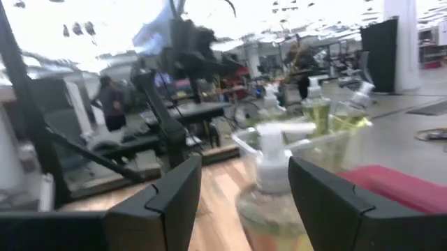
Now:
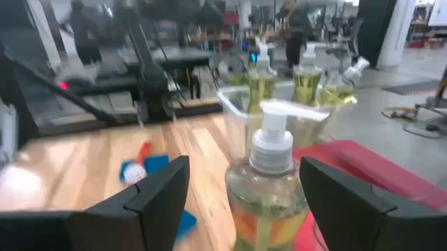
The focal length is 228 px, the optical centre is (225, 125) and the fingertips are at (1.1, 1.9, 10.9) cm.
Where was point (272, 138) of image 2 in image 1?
[273, 158]
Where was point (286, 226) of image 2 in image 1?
[300, 241]
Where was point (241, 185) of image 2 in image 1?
[253, 209]
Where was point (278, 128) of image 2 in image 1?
[275, 147]
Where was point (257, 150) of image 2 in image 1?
[260, 171]
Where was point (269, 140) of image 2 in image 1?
[270, 160]
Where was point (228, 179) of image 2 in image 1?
[240, 206]
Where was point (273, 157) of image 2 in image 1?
[276, 174]
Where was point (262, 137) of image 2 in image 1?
[263, 157]
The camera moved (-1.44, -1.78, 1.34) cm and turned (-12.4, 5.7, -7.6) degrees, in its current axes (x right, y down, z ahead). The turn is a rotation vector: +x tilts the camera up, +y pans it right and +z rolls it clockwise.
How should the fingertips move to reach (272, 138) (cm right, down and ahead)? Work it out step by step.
In image 1: (273, 158)
Lens distortion: small
Corrected for the turn = (273, 158) rotated by (12.4, -5.7, 7.6) degrees = (248, 113)
Shift in y = 113 - 138 = -25 px
Pixels from centre = 113 - 125 = -12 px
Depth = (focal length · move down - pixels from centre · move ahead) / shift = (228 · (-1.78) - (-12) · 1.34) / (-25) = (-405.84 - (-16.08)) / (-25) = -389.76 / (-25) = 15.6 cm
Right of the camera = (x - centre x) · depth / focal length = (272 - 225) · 15.6 / 228 = 3.2 cm
Down from the camera = (y - centre y) · depth / focal length = (138 - 125) · 15.6 / 228 = 0.9 cm
From the fingertips = (right, down, depth) - fingertips = (3.2, 0.9, 15.6) - (1.1, 1.9, 10.9) = (2.1, -1.0, 4.7) cm
Is that point where the fingertips would close? no
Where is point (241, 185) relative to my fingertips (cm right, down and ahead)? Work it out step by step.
In image 1: (253, 209)
Lens distortion: small
Corrected for the turn = (253, 209) rotated by (12.4, -5.7, 7.6) degrees = (222, 157)
Shift in y = 157 - 185 = -28 px
Pixels from centre = 157 - 125 = 32 px
Depth = (focal length · move down - pixels from centre · move ahead) / shift = (228 · (-1.78) - 32 · 1.34) / (-28) = (-405.84 - 42.88) / (-28) = -448.72 / (-28) = 16.0 cm
Right of the camera = (x - centre x) · depth / focal length = (241 - 225) · 16.0 / 228 = 1.1 cm
Down from the camera = (y - centre y) · depth / focal length = (185 - 125) · 16.0 / 228 = 4.2 cm
From the fingertips = (right, down, depth) - fingertips = (1.1, 4.2, 16.0) - (1.1, 1.9, 10.9) = (0.0, 2.3, 5.1) cm
Is that point where the fingertips would close? no
